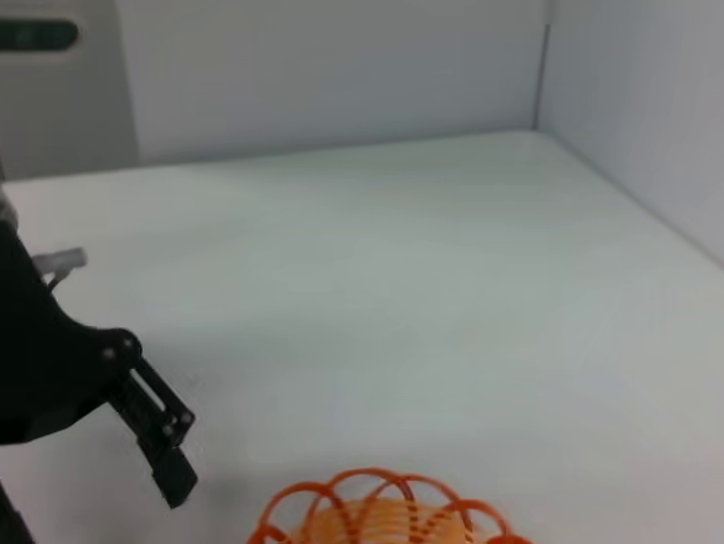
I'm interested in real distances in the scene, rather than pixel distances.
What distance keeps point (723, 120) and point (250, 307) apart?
35.9cm

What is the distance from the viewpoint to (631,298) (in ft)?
1.84

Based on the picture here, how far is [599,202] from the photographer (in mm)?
693

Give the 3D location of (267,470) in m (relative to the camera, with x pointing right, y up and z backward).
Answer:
(-0.049, -0.103, -0.425)

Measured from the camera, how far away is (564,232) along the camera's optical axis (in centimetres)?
64.7

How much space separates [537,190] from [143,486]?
0.44m

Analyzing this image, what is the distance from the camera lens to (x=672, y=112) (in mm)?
633

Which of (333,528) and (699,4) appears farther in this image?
(699,4)

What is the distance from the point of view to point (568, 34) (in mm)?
768

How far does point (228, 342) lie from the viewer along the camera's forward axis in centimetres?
52.2

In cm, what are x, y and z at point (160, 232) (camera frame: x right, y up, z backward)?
(-15.9, 3.2, -65.1)

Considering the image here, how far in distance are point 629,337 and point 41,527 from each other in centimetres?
35.6

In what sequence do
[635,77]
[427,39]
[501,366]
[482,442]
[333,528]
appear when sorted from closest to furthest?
1. [333,528]
2. [482,442]
3. [501,366]
4. [635,77]
5. [427,39]

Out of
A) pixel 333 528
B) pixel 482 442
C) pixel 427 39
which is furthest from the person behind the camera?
pixel 427 39

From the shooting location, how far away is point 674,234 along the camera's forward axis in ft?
2.10

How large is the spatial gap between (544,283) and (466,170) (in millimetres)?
205

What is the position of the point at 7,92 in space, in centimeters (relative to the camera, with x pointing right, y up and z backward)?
(-42.2, 21.5, -99.2)

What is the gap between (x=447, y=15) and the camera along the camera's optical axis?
0.78 m

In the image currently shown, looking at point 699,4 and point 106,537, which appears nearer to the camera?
point 106,537

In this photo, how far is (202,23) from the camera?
725mm

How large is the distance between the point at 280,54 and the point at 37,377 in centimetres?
51.1

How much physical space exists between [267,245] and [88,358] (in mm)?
319

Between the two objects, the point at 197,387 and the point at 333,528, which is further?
the point at 197,387
